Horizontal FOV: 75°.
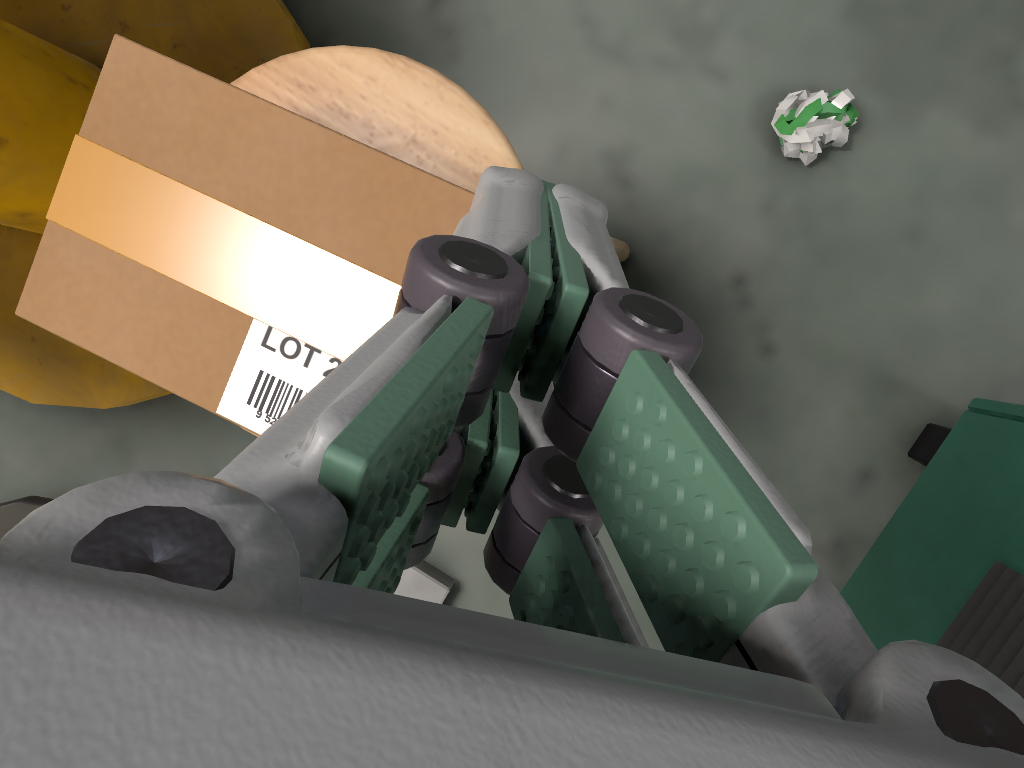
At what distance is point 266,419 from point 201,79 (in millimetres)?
176

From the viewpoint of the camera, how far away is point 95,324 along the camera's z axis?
0.359m

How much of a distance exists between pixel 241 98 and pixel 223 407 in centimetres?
15.8

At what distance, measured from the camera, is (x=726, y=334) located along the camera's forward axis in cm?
87.5

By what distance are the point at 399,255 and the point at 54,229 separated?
7.51 inches

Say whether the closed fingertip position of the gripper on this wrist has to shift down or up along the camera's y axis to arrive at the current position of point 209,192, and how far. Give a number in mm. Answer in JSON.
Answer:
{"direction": "up", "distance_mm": 88}

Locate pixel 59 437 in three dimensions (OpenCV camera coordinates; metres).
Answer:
(-0.684, 0.081, 1.013)

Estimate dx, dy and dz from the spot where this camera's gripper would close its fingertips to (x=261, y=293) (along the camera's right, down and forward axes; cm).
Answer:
(-12.8, -3.6, 21.5)

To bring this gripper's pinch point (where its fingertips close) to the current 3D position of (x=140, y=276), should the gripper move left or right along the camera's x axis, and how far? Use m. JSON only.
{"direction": "left", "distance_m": 0.195}

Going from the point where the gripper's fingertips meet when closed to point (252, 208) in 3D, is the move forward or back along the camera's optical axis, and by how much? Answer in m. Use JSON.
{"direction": "forward", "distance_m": 0.214}

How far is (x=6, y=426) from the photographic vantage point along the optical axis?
40.31 inches

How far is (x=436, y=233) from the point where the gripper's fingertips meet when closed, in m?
0.215

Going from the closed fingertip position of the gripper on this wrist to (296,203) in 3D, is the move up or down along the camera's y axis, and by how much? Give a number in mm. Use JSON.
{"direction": "up", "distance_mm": 81}

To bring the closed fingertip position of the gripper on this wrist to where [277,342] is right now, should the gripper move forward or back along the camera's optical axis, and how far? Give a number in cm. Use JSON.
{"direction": "forward", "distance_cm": 21.7}

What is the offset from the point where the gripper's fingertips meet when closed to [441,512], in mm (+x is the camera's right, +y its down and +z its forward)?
(-10, 30, -25)

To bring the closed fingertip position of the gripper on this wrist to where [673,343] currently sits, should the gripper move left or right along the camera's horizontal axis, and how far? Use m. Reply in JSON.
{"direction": "right", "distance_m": 0.021}

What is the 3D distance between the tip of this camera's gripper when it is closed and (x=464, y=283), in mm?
50

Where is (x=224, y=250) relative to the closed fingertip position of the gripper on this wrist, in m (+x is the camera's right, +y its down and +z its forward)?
(-0.147, -0.058, 0.216)

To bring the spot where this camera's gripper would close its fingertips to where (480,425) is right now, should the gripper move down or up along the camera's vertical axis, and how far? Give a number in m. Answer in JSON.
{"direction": "down", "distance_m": 0.017}

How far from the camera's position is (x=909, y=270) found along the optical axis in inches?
33.08
